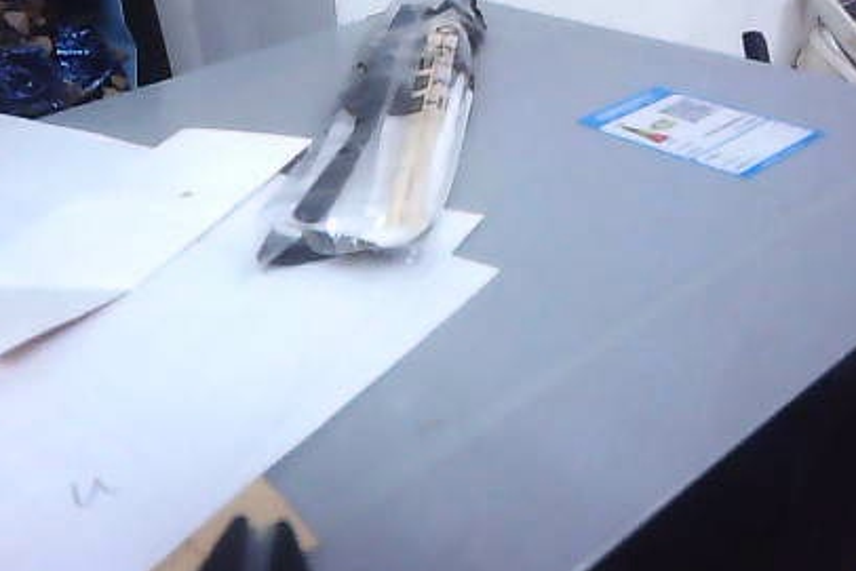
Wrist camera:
The plastic-wrapped packet lies roughly 19 cm from the fingertips.
